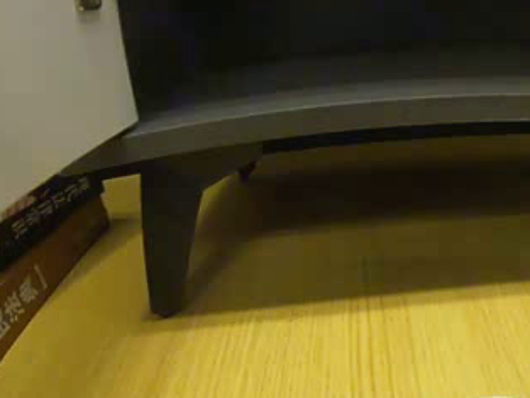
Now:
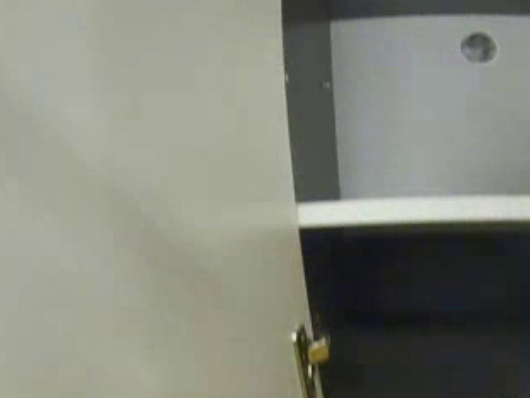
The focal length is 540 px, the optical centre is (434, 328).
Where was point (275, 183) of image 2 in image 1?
out of view
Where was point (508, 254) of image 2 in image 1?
out of view
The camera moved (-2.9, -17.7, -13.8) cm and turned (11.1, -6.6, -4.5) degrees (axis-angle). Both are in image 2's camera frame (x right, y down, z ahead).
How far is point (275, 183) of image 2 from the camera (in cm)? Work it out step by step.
Same point in image 1: out of view, so can't triangulate
Depth ≈ 28.3 cm
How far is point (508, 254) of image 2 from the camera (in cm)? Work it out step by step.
Same point in image 1: out of view, so can't triangulate
Depth ≈ 60.0 cm
